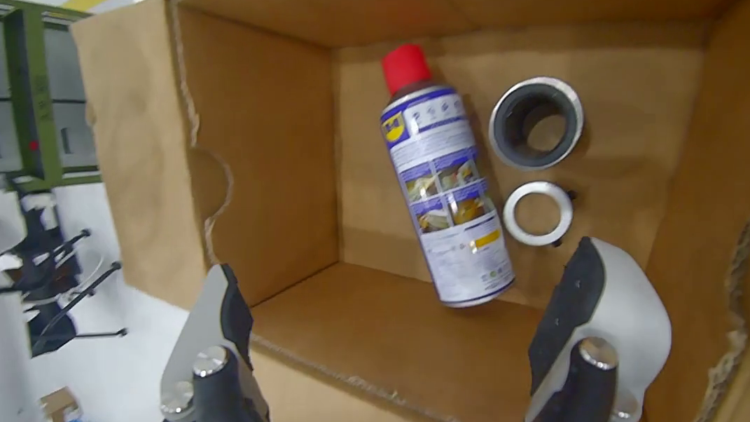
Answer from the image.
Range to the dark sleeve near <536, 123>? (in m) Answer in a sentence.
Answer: From the lens, the dark sleeve near <536, 123> is about 0.248 meters away.
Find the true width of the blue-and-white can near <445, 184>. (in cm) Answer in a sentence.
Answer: The blue-and-white can near <445, 184> measures 6.1 centimeters across.
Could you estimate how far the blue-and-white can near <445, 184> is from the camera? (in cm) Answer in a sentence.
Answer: Relative to the camera, the blue-and-white can near <445, 184> sits at a depth of 23.7 centimeters.
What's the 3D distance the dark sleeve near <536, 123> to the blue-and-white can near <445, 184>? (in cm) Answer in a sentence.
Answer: A string stretched from the dark sleeve near <536, 123> to the blue-and-white can near <445, 184> would measure 8.6 centimeters.
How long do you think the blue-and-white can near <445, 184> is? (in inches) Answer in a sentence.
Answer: At its longest, the blue-and-white can near <445, 184> measures roughly 7.8 inches.
